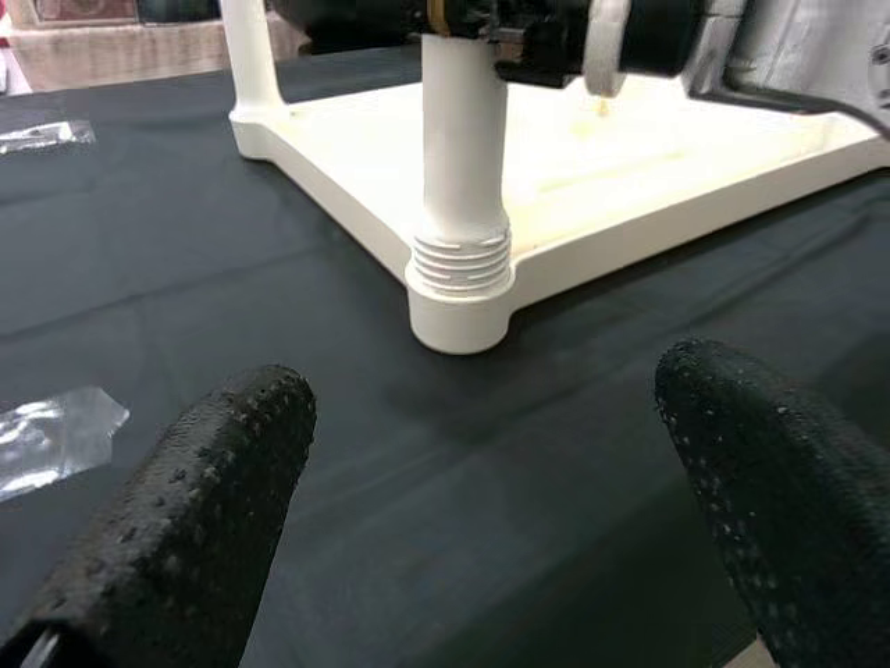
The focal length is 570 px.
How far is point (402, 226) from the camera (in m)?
0.306
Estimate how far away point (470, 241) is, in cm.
24.0
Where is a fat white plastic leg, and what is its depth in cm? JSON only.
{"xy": [459, 274], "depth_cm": 24.8}
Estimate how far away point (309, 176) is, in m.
0.399
